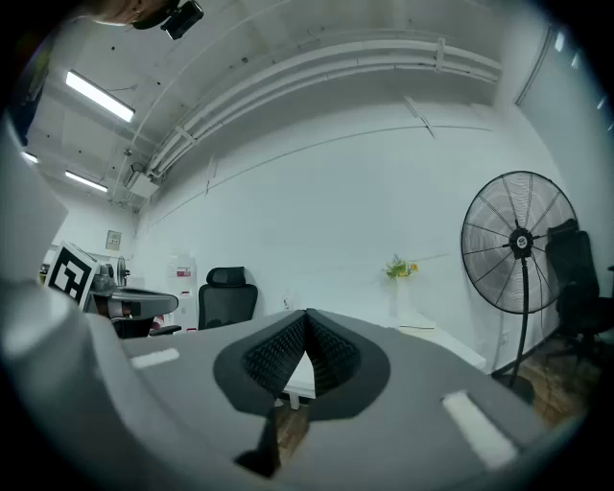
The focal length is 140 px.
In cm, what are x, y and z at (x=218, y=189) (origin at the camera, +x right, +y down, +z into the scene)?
(-105.1, -61.7, 149.1)

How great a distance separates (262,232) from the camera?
1154mm

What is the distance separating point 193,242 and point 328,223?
1.629 m

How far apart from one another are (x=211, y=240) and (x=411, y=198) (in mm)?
1808

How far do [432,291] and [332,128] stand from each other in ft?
4.910

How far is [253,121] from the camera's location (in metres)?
1.565

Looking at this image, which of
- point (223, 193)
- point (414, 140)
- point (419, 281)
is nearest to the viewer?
point (419, 281)

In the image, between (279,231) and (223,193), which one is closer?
(279,231)

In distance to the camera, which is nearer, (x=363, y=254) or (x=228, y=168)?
(x=363, y=254)

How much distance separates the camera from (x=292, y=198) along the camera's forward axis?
43.91 inches

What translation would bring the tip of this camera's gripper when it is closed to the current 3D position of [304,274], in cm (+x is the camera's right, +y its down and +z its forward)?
(-1.5, 17.1, 86.8)

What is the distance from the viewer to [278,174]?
1.210m

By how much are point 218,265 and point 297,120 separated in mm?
1710

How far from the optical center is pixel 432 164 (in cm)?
78.7

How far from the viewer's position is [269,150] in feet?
4.324

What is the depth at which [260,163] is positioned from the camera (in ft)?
4.328

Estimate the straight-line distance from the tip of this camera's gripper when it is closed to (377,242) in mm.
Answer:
869

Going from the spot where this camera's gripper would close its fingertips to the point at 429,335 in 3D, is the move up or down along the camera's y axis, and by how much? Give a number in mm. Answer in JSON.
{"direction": "down", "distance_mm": 309}

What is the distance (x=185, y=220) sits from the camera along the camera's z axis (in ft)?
5.476

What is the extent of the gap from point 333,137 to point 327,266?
1.082 meters

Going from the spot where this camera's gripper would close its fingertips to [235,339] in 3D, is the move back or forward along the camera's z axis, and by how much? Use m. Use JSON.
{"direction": "back", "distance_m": 0.049}

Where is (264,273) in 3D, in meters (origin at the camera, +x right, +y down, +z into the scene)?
(-0.337, 0.247, 1.084)

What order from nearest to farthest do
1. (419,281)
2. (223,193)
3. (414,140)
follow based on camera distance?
(419,281)
(414,140)
(223,193)

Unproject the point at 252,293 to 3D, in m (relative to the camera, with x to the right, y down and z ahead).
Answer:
(-0.416, 0.393, 1.023)

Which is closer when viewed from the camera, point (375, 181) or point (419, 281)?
point (419, 281)

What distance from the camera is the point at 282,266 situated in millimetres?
1042

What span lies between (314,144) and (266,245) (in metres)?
0.977
